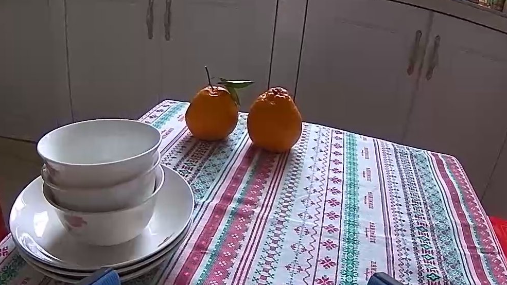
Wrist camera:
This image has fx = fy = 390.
1. For my lab report, what is the width of the orange at pixel (x=273, y=123)? A rough figure will do.
78 millimetres.
2. I'm trying to tell which is farther from the camera, the white bowl at pixel (x=93, y=153) or the orange at pixel (x=273, y=123).
The orange.
